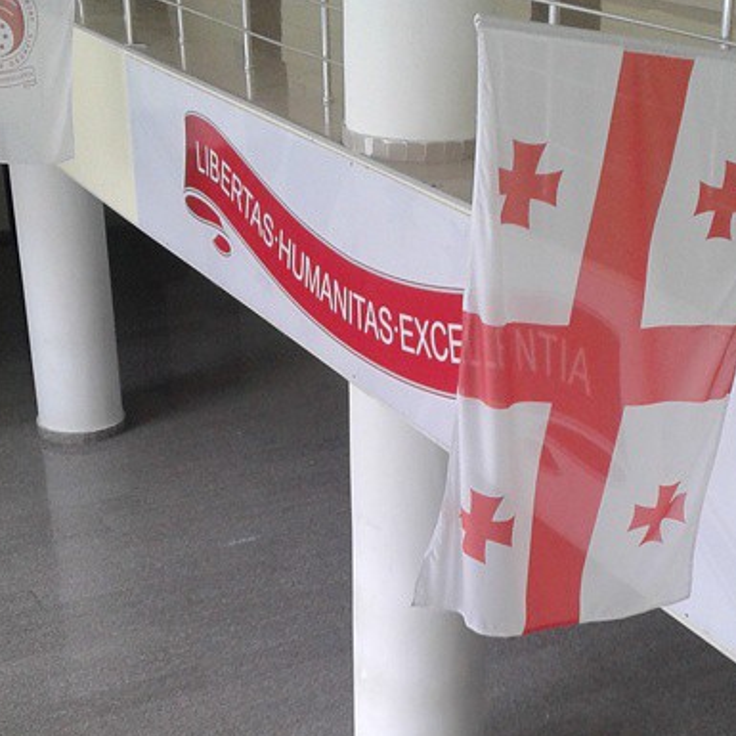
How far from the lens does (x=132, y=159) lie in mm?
5060

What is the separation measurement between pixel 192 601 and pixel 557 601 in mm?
3857

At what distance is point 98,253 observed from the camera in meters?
7.32

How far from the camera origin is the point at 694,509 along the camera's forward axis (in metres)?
2.37

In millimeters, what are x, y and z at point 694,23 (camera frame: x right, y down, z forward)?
(1364, -1436, 5668)

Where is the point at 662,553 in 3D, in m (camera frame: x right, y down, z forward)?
(0.51, 0.32, 2.39)

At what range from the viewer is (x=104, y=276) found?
24.3 ft

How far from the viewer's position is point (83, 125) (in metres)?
5.52

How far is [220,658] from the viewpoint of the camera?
18.5ft

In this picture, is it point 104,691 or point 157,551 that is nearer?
point 104,691

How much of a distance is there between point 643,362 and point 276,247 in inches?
76.0

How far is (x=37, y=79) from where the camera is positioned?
5122 mm

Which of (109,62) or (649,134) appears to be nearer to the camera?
(649,134)

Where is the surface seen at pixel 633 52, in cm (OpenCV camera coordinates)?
(40, -48, 205)

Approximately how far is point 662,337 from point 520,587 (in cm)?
51

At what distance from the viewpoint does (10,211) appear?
11.1 m

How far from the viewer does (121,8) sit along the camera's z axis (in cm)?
587

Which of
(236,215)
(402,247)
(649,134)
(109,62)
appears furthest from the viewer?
(109,62)

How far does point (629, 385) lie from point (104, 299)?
18.1 ft

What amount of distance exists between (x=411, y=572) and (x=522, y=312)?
209cm

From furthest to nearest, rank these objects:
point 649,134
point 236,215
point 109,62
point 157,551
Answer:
point 157,551
point 109,62
point 236,215
point 649,134

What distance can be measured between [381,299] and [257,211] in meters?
0.79

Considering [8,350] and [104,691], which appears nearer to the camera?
[104,691]
